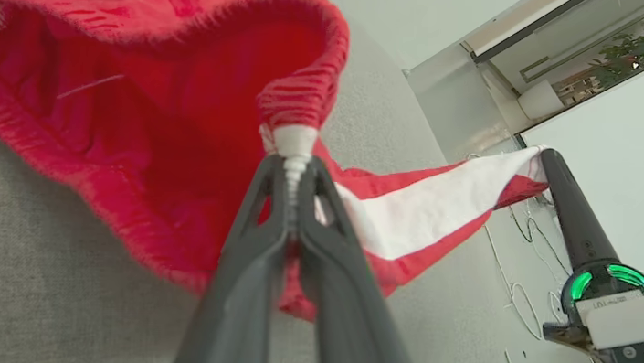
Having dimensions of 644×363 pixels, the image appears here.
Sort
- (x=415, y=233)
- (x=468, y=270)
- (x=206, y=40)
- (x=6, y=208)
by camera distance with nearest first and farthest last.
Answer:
(x=206, y=40) → (x=6, y=208) → (x=415, y=233) → (x=468, y=270)

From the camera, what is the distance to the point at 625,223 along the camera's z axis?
3140mm

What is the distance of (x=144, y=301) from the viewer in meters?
0.192

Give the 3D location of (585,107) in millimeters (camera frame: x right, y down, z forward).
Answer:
(1990, -571, 3486)

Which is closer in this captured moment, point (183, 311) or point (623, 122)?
point (183, 311)

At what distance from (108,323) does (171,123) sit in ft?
0.277

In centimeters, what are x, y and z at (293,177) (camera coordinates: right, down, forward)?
(-0.6, -0.1, 9.3)

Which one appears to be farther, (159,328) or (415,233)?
(415,233)

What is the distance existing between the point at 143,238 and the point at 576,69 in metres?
4.407

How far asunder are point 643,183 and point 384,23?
9.508ft

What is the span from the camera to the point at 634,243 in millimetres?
3087

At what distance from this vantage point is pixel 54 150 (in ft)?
0.553

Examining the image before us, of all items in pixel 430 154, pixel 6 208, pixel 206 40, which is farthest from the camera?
pixel 430 154

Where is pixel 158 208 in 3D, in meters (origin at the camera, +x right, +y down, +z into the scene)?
(-0.067, 0.011, 0.181)

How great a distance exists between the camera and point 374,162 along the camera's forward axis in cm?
43.6

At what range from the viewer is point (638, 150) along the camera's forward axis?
3.208 meters

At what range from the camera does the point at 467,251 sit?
548 millimetres

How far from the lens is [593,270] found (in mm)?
282

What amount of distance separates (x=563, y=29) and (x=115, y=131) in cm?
444.2

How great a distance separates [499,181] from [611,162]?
356.9cm

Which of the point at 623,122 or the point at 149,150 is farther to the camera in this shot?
the point at 623,122

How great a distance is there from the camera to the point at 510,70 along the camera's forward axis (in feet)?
13.330

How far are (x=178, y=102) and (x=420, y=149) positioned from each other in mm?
467
